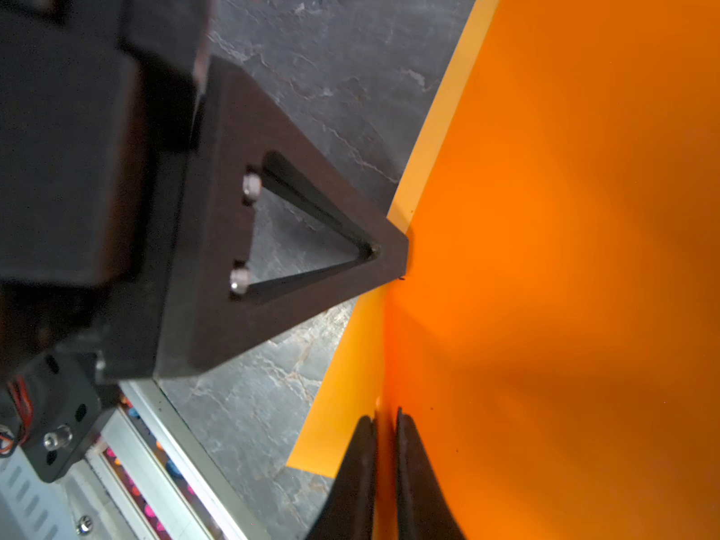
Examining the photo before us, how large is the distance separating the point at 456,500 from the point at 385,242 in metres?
0.101

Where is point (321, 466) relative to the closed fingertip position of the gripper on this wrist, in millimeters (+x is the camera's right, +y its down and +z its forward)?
(-24, 39, 51)

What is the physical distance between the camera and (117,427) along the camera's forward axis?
7.54 inches

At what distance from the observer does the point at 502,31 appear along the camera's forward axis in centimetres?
11.7

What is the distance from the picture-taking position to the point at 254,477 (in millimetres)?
159

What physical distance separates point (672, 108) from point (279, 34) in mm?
171

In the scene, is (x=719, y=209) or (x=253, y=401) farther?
(x=253, y=401)

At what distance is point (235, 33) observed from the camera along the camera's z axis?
161 mm

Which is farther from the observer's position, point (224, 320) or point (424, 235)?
point (424, 235)

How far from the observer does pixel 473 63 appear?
121mm

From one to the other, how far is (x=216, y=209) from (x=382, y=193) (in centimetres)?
8.3

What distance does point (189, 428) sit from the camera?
0.173 m

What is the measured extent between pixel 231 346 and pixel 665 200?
145 millimetres

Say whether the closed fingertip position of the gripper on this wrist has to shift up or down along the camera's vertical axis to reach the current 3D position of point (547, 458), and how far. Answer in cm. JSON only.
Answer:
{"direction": "down", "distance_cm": 2.0}

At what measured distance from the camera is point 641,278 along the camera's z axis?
10.1 cm

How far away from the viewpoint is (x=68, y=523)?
20.0cm

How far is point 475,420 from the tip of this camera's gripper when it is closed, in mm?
48

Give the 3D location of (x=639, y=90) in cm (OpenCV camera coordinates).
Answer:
(10.2, -6.2, 10.1)

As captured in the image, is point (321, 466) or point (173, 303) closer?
point (173, 303)

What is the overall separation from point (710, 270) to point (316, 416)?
0.162 metres

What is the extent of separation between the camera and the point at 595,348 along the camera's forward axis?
10.6 cm

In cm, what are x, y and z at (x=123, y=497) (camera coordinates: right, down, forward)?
(-13.7, 12.4, 19.1)

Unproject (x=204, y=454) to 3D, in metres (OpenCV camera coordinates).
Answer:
(-0.082, 0.092, 0.171)

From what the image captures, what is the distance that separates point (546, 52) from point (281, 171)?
11.3cm

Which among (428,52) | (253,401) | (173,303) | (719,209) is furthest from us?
(253,401)

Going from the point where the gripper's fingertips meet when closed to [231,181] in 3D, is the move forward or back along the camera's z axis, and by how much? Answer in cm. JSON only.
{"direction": "back", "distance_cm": 2.8}

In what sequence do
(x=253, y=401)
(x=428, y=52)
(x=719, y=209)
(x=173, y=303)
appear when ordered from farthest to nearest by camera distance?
(x=253, y=401)
(x=428, y=52)
(x=719, y=209)
(x=173, y=303)
